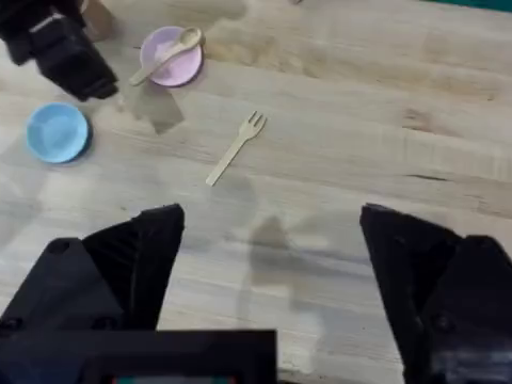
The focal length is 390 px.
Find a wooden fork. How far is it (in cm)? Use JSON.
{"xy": [252, 126], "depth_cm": 49.5}
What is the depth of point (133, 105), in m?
0.506
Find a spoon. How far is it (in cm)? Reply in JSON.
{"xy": [188, 41], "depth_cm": 50.3}
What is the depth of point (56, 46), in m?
0.309
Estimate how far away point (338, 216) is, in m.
0.487
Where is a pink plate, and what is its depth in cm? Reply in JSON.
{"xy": [181, 68], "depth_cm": 50.4}
